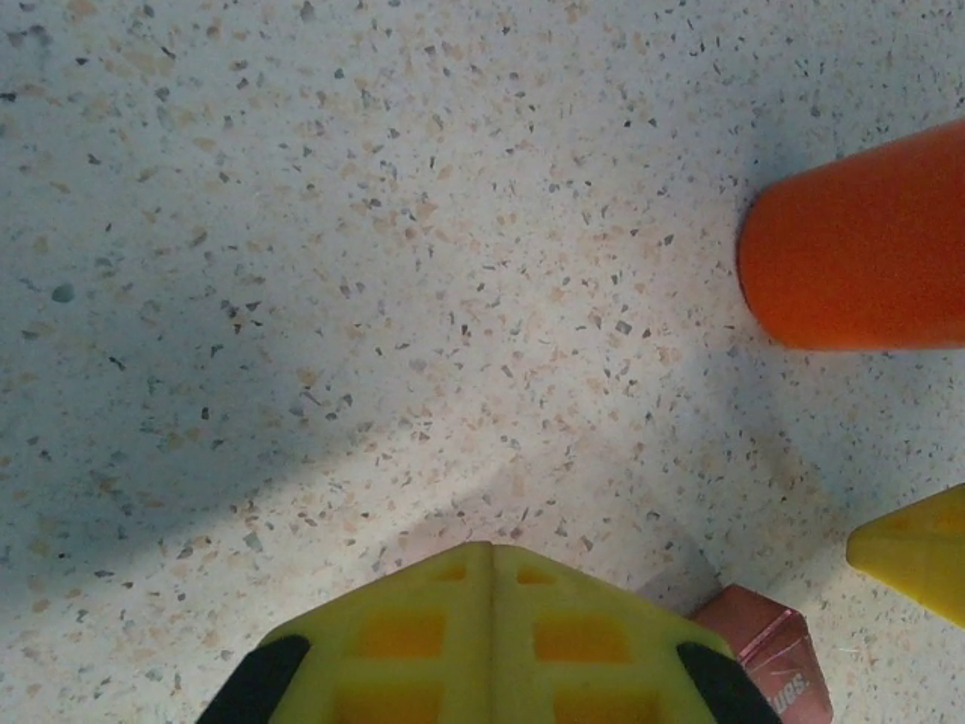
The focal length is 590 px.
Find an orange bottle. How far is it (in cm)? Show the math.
Position in the image: (852, 245)
Opposite edges: (851, 157), (851, 349)
Size in the image = 349 - 157 = 192 px
True size ≈ 4.9 cm
Depth = focal length × true size / size in the image = 590 × 4.9 / 192 = 15.1 cm
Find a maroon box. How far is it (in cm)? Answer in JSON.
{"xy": [765, 632], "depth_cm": 15.0}
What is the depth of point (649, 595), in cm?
15.9
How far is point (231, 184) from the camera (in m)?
0.113
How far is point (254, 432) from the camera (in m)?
0.116
